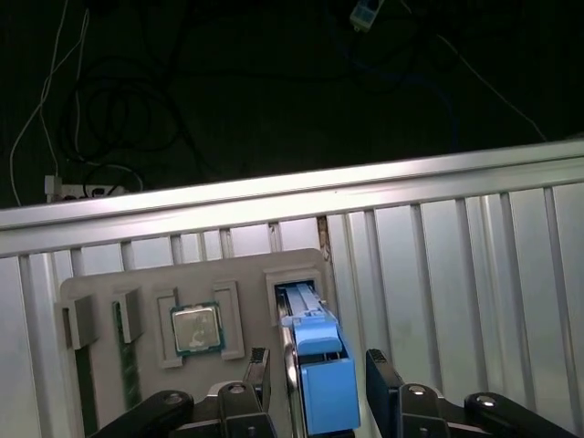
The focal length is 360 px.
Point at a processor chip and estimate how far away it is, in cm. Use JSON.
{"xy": [196, 329], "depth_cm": 27.1}
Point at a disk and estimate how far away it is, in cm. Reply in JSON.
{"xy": [310, 323], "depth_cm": 15.8}
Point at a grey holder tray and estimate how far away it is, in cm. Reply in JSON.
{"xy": [238, 268], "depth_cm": 28.6}
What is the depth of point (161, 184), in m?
1.101
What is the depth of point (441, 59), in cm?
115.5
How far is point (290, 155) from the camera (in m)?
1.122
